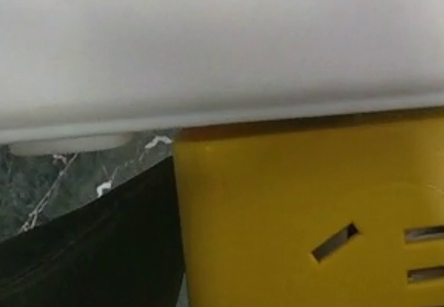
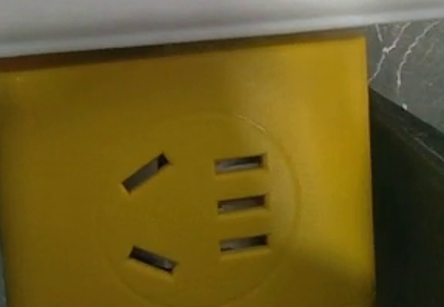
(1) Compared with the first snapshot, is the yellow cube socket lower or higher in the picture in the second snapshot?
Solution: higher
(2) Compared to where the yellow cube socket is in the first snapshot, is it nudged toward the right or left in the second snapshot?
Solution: left
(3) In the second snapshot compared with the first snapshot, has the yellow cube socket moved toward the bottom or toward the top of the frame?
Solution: toward the top
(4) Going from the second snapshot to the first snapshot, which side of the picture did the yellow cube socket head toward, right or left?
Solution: right
